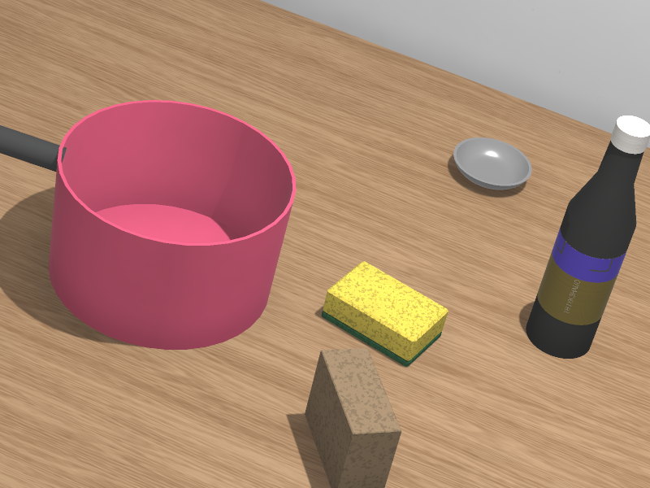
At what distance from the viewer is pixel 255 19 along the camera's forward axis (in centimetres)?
189.3

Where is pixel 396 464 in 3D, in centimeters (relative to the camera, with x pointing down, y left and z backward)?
(17.7, -5.7, -140.3)

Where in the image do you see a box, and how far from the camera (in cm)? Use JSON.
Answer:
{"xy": [352, 420], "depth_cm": 132.8}

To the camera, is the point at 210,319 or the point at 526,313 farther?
the point at 526,313

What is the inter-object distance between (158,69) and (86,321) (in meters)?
0.402

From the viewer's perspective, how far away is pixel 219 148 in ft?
5.109

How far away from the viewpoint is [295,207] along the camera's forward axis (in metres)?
1.644

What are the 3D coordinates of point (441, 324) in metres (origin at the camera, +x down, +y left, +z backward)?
(0.070, -0.101, -1.521)

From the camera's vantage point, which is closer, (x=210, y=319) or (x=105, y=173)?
(x=210, y=319)

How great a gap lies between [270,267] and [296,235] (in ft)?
0.464

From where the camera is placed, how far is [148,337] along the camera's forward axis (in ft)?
4.750

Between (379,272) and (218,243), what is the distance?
19.9 cm

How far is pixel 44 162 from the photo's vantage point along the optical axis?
145.0 cm

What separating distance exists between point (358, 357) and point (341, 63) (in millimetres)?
549

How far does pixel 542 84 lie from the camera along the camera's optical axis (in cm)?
184.9

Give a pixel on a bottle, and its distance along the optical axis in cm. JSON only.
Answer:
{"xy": [590, 248], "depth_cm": 147.1}

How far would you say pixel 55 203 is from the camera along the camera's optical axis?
1455mm

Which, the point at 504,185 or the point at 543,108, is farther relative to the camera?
the point at 543,108

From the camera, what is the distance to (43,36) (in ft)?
5.870
